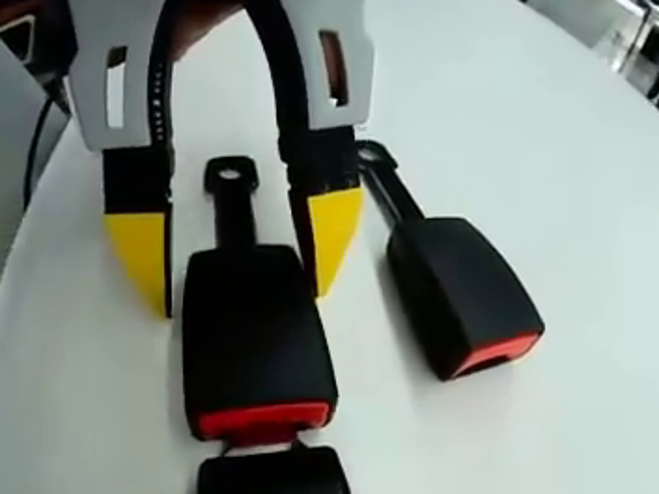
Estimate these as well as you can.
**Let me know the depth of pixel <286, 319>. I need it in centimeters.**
Approximately 13.9 centimeters

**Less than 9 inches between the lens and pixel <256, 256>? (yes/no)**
Yes

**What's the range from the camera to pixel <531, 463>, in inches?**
Approximately 5.9 inches

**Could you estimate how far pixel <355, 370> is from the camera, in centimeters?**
Approximately 16.4 centimeters

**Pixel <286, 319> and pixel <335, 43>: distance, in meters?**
Approximately 0.101 meters

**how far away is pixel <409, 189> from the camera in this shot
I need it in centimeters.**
Approximately 24.6 centimeters

